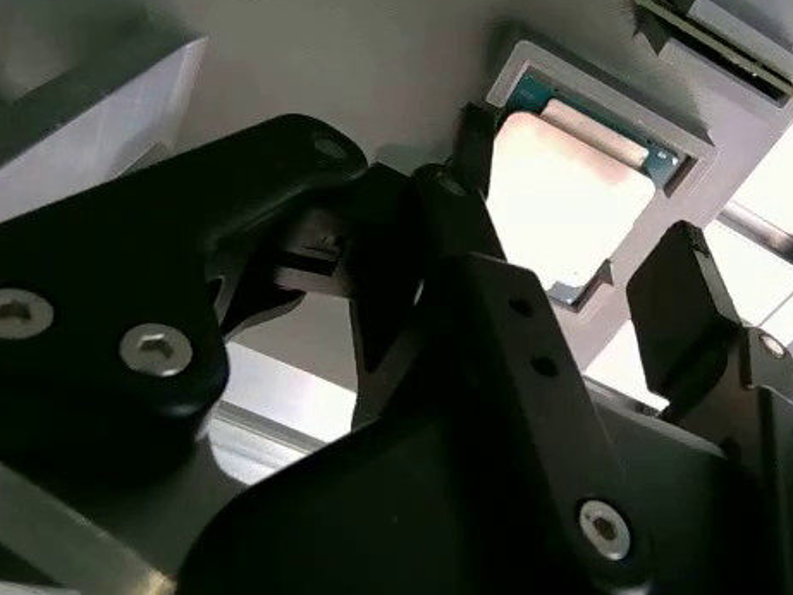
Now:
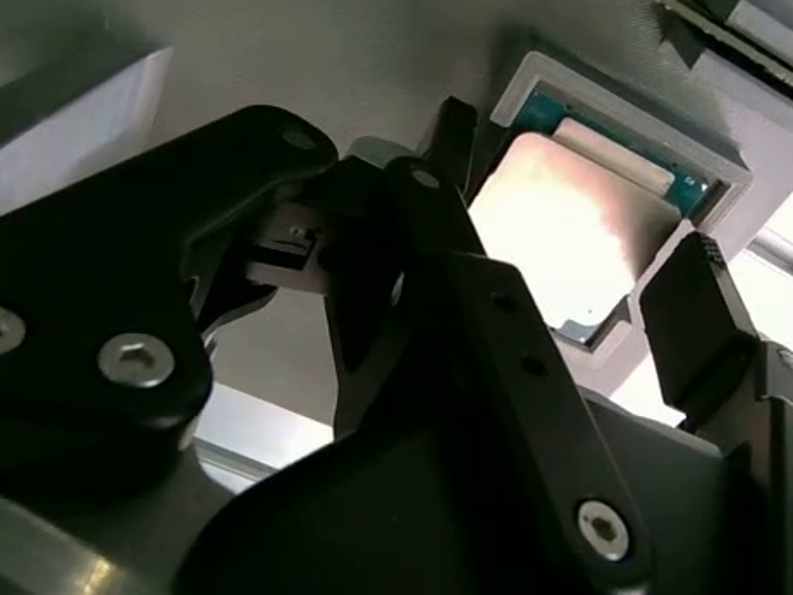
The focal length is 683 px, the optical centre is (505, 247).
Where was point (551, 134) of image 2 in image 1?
[539, 114]
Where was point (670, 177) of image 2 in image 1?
[644, 153]
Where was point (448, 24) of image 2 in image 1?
[449, 18]
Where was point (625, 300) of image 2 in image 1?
[606, 264]
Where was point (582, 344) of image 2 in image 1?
[569, 305]
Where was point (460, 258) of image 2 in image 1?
moved
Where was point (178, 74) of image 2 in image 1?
[211, 62]
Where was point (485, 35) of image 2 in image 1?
[482, 27]
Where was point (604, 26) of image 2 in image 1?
[586, 19]
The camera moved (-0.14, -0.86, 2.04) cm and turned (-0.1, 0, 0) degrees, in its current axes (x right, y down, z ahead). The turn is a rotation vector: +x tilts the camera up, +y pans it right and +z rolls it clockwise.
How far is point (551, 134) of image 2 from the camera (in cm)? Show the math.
In image 1: (539, 114)
Lens distortion: small
With the camera's turn undone = (539, 114) rotated by (0.1, 0, 0) degrees = (539, 113)
Shift in y = 113 - 134 = -21 px
Pixels from centre = 113 - 247 = -134 px
Depth = (focal length * move down - pixels from centre * move ahead) / shift = (683 * (-0.86) - (-134) * 2.04) / (-21) = (-587.38 - (-273.36)) / (-21) = -314.02 / (-21) = 15.0 cm
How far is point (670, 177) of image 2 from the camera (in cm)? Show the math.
In image 1: (644, 153)
Lens distortion: small
With the camera's turn undone = (644, 153) rotated by (0.1, 0, 0) degrees = (644, 152)
Shift in x = 644 - 670 = -26 px
Pixels from centre = 644 - 505 = 139 px
Depth = (focal length * move right - pixels from centre * move ahead) / shift = (683 * (-0.14) - 139 * 2.04) / (-26) = (-95.62 - 283.56) / (-26) = -379.18 / (-26) = 14.6 cm
